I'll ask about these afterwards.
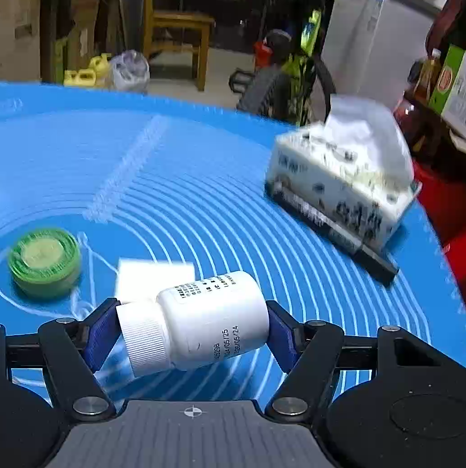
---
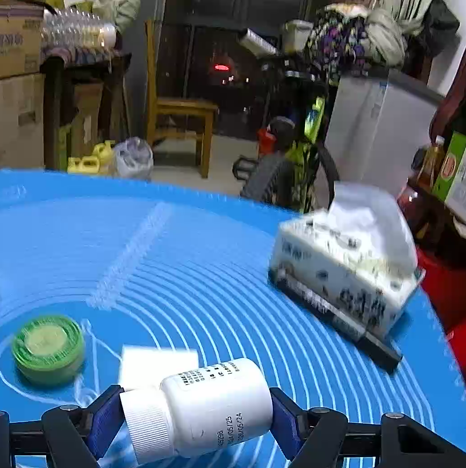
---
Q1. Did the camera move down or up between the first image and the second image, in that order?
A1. up

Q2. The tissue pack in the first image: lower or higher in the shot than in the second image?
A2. higher

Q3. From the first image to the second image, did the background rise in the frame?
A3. no

